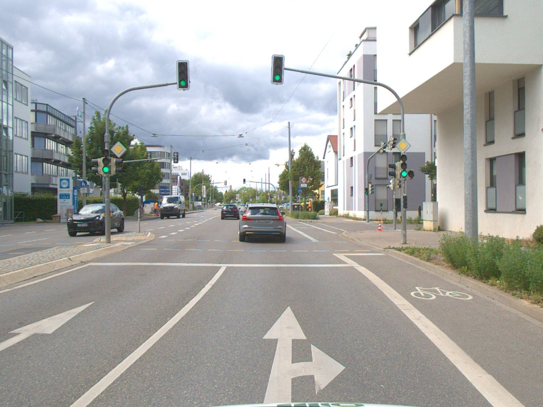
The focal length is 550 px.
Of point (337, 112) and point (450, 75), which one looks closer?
point (450, 75)

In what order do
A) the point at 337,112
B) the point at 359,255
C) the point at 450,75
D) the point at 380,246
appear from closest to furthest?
1. the point at 359,255
2. the point at 380,246
3. the point at 450,75
4. the point at 337,112

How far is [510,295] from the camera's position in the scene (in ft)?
28.3

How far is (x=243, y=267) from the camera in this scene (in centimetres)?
1347

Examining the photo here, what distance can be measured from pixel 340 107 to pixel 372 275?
52.3 m

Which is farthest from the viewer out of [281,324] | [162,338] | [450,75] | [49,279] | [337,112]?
[337,112]

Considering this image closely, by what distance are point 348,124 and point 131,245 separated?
4041 centimetres

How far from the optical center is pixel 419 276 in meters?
11.9

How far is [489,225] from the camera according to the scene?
964 inches

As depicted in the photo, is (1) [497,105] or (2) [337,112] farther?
(2) [337,112]

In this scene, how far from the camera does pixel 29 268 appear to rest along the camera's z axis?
11720 mm

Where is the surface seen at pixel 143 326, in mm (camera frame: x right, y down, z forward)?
(-1606, 1477, 6961)

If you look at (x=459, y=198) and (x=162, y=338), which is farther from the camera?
(x=459, y=198)

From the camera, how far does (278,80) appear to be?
19716mm

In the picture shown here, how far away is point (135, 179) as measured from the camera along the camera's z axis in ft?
210

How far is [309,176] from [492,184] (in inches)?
1263

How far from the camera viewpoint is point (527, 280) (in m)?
8.61

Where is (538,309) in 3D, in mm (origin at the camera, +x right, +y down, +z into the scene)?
(3699, 1406, 7464)

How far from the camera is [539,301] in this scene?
25.8 ft

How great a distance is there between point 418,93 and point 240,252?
12.1 m

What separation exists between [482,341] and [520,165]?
704 inches

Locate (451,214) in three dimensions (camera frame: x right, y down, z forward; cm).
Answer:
(957, 54, 2881)

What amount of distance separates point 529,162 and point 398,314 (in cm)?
1585
